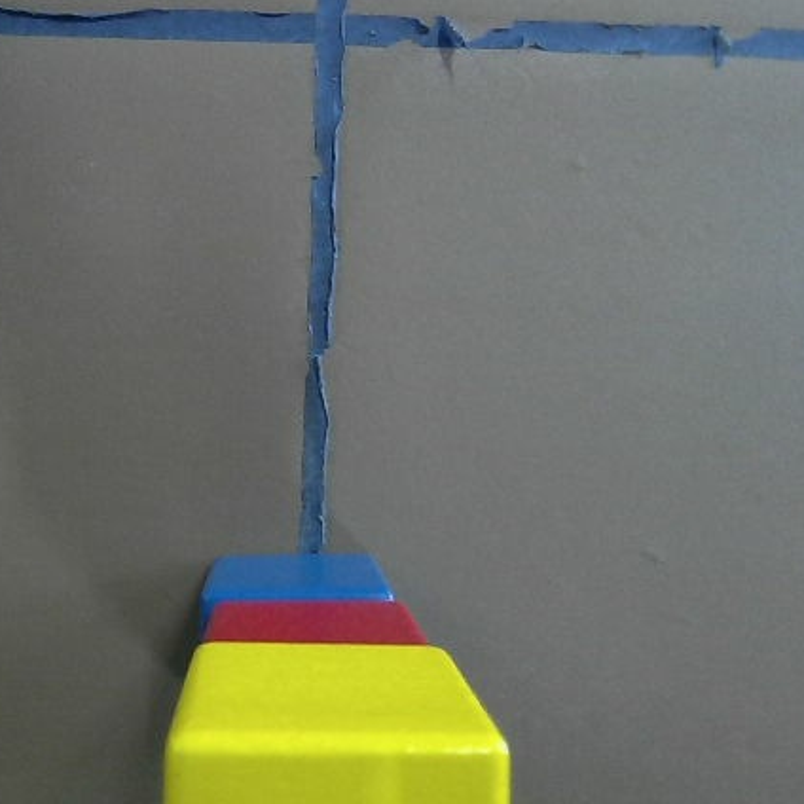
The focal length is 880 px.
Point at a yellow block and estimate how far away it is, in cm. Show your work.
Location: (281, 723)
Endpoints: (173, 723), (492, 723)
Span in pixels = 492 - 173 = 319 px
Actual span ~ 5.1 cm
Distance = focal length * actual span / span in pixels = 880 * 5.1 / 319 = 14.1 cm
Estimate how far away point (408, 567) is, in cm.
27.9
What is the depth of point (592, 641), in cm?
27.9
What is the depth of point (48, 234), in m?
0.280
